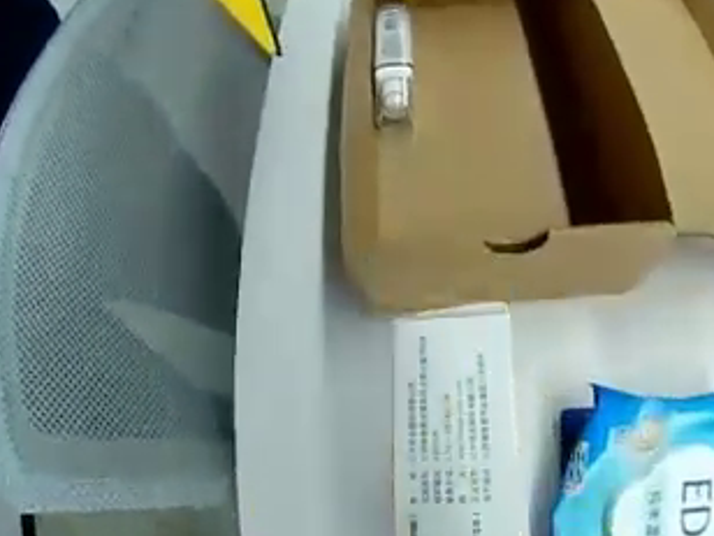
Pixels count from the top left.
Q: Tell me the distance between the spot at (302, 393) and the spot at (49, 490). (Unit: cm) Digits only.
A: 16.2
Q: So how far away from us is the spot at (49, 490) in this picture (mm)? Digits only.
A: 189
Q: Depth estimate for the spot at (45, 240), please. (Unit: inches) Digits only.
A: 10.1
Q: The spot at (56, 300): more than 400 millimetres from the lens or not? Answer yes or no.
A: No
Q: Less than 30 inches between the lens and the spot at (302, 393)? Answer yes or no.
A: Yes
